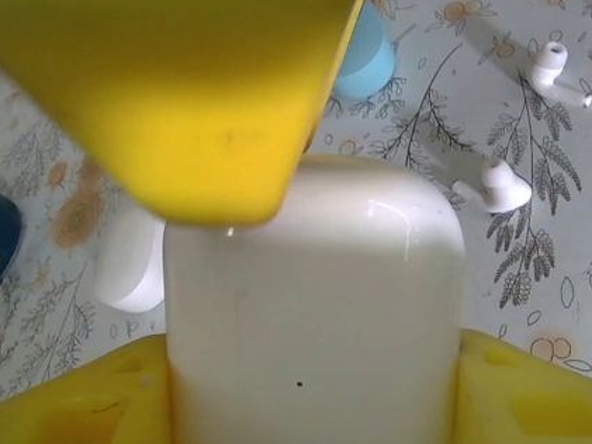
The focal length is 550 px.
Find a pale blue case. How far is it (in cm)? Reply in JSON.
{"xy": [364, 62], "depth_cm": 26.9}
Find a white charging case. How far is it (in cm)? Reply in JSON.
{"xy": [314, 308], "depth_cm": 7.0}
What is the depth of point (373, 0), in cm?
32.6
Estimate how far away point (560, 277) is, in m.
0.201
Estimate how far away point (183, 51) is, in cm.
4.3
